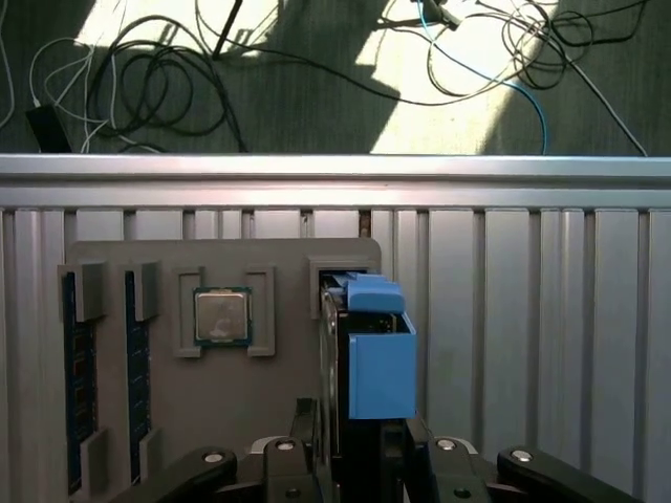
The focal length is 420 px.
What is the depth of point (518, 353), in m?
0.292
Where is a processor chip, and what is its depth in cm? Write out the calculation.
Pixel: (222, 308)
Edge pixels: (222, 288), (223, 344)
Size in pixels = sqrt((223 - 222)^2 + (344 - 288)^2) = 56 px
Actual size ≈ 3.6 cm
Distance from the camera = focal length * actual size / size in pixels = 420 * 3.6 / 56 = 27.0 cm
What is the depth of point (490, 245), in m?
0.289
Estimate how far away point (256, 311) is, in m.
0.267
